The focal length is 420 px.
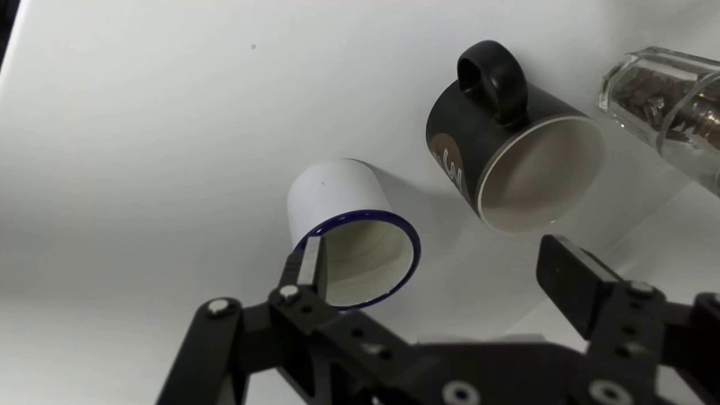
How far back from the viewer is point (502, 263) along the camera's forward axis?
1.392 ft

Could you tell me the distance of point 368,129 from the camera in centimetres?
30.4

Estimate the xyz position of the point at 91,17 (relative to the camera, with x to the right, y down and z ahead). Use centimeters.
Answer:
(-14.5, -10.0, 22.3)

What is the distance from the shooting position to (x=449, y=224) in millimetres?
376

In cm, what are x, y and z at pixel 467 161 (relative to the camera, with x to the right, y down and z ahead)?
(6.7, -2.6, 25.7)

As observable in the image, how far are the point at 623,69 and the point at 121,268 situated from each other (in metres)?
0.420

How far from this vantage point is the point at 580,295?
0.134 m

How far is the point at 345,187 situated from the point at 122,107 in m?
0.146

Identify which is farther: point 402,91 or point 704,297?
point 402,91

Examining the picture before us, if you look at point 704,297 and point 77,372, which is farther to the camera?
point 77,372

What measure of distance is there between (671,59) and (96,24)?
374mm

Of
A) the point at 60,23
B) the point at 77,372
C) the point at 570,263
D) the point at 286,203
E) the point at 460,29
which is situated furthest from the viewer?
the point at 77,372

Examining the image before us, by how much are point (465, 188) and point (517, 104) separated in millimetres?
62

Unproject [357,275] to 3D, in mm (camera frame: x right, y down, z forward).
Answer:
(-2, 50, 281)

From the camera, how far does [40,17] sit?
217 millimetres

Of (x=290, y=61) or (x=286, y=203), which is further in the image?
(x=286, y=203)

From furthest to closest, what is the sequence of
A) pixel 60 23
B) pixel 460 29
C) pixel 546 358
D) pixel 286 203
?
pixel 286 203
pixel 460 29
pixel 60 23
pixel 546 358

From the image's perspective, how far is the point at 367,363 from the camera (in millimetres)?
83

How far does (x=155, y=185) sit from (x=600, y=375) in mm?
288

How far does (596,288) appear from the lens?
0.415ft

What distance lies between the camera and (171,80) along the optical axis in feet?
0.826

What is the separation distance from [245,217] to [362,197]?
0.112m

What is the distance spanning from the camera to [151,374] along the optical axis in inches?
15.68
